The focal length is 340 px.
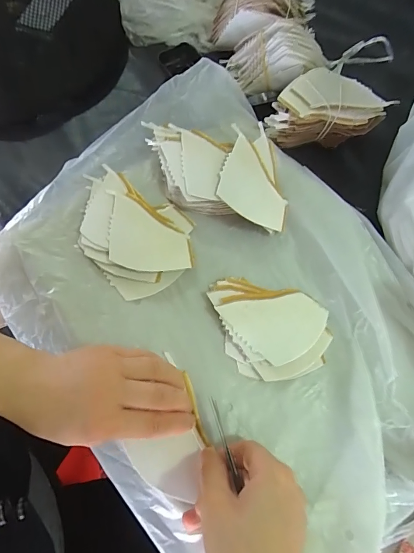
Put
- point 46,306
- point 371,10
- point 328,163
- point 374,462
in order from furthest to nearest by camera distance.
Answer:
1. point 371,10
2. point 328,163
3. point 46,306
4. point 374,462

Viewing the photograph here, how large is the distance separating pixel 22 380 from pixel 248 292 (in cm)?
19.7

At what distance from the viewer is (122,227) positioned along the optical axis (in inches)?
12.99

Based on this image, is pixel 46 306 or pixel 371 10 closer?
pixel 46 306

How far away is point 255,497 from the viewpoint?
0.217 m

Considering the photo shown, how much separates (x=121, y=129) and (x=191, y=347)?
0.795 ft

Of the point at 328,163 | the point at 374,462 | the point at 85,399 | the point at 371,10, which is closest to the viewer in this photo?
the point at 85,399

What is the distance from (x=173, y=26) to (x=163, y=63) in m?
0.052

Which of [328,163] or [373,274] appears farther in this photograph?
[328,163]

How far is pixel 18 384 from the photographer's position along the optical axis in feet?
0.833

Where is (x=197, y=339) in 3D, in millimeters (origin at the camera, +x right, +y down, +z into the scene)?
(-9, 58, 315)

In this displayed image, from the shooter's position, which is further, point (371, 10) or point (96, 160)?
point (371, 10)

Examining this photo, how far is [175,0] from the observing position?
429 mm

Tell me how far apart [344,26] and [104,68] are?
0.356 meters

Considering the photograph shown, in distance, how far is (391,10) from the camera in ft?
1.689

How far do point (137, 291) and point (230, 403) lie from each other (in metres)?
0.132

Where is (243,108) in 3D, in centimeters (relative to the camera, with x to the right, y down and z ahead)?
(4.3, -19.8, 40.3)

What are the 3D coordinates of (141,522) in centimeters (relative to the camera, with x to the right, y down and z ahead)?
(-5.2, 19.6, 27.3)

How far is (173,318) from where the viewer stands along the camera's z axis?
1.054 ft

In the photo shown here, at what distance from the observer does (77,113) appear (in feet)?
1.406

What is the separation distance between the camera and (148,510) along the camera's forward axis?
274 millimetres

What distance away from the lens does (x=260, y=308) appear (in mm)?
312

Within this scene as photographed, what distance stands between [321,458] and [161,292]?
0.198 meters
